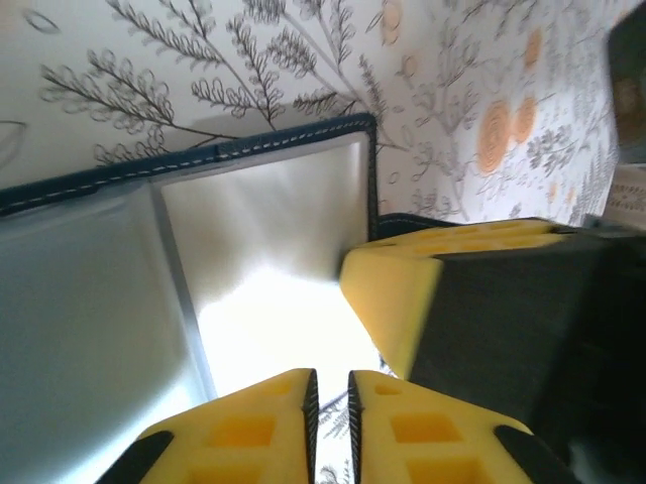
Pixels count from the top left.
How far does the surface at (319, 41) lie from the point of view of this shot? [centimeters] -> 11.4
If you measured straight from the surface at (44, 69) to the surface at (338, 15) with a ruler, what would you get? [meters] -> 0.080
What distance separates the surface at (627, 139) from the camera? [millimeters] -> 117
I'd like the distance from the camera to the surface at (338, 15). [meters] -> 0.116
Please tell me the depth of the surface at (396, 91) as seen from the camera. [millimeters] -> 144
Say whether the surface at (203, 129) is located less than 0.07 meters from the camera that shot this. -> No
